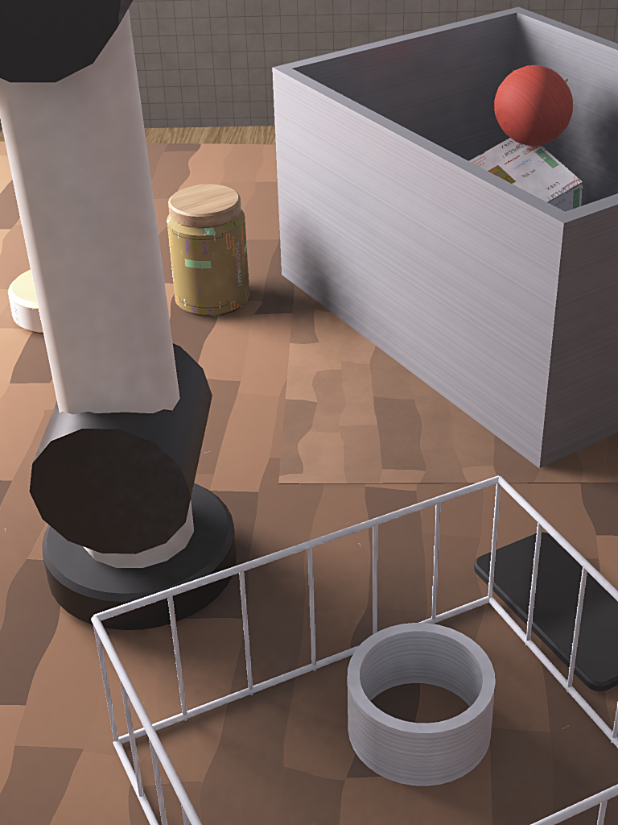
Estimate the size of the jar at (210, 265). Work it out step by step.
Physical size ≈ 12.7 cm
Edge pixels: (202, 185), (215, 315)
Size in pixels = √((215 − 202)² + (315 − 185)²) = 131 px
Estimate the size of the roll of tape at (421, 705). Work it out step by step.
Physical size ≈ 10.2 cm
Edge pixels: (421, 623), (421, 785)
Size in pixels = 785 − 623 = 162 px
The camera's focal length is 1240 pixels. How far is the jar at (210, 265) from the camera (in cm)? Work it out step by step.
Distance = focal length × physical size ÷ size in pixels = 1240 × 12.7 ÷ 131 = 120.2 cm
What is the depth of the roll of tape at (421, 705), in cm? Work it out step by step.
Distance = focal length × physical size ÷ size in pixels = 1240 × 10.2 ÷ 162 = 78.1 cm
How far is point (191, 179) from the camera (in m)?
1.490
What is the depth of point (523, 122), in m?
1.161
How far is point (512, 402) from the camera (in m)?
1.010
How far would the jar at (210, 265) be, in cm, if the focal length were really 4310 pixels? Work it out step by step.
Distance = focal length × physical size ÷ size in pixels = 4310 × 12.7 ÷ 131 = 417.8 cm
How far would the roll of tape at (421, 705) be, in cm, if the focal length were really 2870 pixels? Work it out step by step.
Distance = focal length × physical size ÷ size in pixels = 2870 × 10.2 ÷ 162 = 180.7 cm
